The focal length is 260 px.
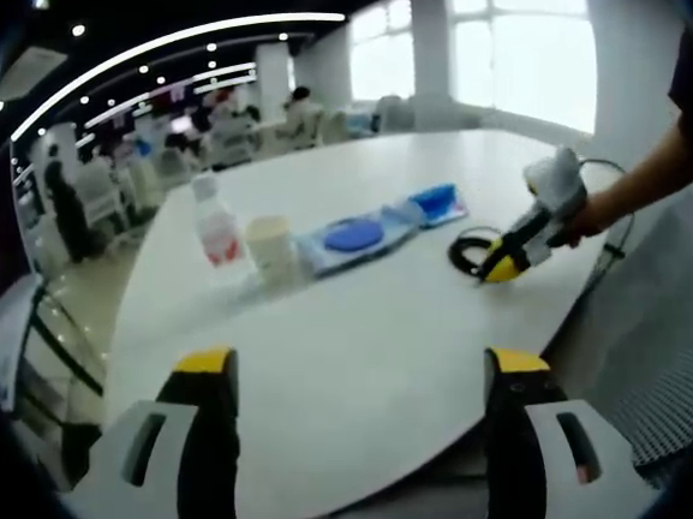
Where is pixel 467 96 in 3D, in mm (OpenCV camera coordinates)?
(1343, -1809, 2188)

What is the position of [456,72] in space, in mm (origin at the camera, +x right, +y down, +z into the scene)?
(1240, -2116, 2125)

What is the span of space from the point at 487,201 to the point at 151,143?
11.436 ft

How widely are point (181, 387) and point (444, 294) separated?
1.004 ft

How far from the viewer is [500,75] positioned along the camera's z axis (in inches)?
67.28

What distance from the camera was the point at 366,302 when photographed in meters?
0.319

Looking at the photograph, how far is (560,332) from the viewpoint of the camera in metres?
0.234

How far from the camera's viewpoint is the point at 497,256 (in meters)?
0.308

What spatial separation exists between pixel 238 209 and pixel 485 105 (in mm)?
2727

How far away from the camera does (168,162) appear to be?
1806 mm

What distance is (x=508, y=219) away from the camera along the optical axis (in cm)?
45.8

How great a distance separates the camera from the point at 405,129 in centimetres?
224.5

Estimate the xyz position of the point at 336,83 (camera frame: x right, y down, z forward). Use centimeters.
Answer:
(-22.4, -338.2, 408.2)

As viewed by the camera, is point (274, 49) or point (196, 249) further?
point (274, 49)

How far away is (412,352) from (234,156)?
315.0 cm

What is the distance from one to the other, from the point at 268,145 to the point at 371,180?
2635 millimetres

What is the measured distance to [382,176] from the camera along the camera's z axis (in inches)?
28.03

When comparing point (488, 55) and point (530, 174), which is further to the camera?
point (488, 55)

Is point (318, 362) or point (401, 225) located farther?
point (401, 225)

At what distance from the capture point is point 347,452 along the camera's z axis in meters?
0.172

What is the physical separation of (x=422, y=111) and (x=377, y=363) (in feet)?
5.344

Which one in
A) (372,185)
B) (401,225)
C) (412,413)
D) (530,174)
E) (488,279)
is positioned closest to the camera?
(412,413)

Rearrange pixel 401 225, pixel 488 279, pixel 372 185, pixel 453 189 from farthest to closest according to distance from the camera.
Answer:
pixel 372 185, pixel 453 189, pixel 401 225, pixel 488 279
